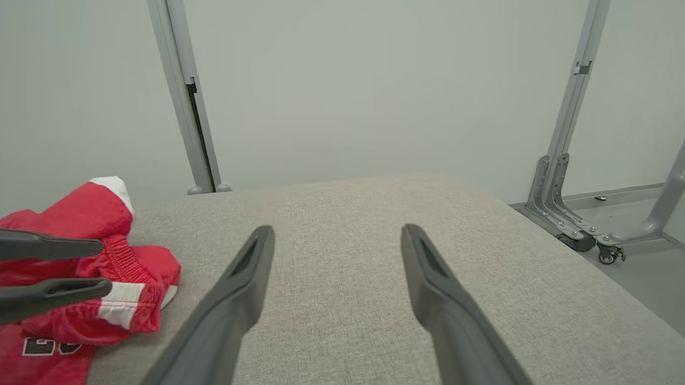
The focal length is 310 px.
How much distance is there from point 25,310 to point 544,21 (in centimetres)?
103.5

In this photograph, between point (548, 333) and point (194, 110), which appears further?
point (194, 110)

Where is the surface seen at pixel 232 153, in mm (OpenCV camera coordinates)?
(-271, -97, 773)

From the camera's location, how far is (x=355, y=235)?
348mm

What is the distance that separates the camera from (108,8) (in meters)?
0.603

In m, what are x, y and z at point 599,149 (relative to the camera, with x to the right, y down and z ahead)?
(0.801, -0.135, 0.993)

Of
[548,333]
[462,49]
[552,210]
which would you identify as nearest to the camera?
[548,333]

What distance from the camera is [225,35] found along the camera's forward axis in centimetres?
66.7

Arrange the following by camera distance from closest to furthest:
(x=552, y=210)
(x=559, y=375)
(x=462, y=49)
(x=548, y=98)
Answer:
1. (x=559, y=375)
2. (x=462, y=49)
3. (x=548, y=98)
4. (x=552, y=210)

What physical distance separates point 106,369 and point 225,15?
67.2cm

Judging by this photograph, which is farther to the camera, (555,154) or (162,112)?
(555,154)

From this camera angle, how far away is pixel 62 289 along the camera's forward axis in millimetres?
145

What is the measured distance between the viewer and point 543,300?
0.270 meters

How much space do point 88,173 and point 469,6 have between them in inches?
38.22

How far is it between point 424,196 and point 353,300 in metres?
0.230

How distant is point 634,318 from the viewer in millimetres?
256

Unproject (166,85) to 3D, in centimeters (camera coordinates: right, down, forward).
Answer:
(-38.6, -23.5, 68.2)

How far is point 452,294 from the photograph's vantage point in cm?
7.6

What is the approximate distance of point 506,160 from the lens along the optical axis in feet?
3.092

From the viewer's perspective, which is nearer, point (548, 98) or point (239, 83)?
point (239, 83)

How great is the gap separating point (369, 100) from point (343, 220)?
1.604 ft

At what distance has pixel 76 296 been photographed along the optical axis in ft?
0.481

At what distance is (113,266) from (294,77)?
596 mm
